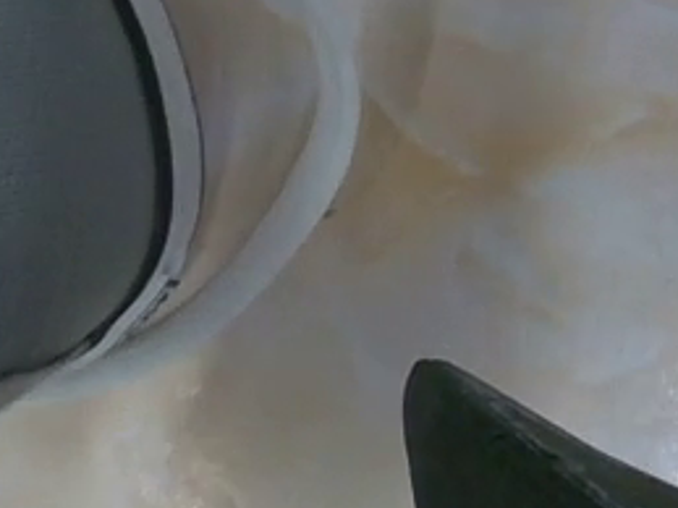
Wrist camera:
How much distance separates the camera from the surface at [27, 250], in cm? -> 12.9 centimeters
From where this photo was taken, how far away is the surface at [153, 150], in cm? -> 15.4 centimeters
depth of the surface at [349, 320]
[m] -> 0.181 meters
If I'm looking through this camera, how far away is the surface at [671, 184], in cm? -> 17.5 centimeters
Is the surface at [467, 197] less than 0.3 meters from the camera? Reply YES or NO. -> YES
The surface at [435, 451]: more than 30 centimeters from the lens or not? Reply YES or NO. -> NO
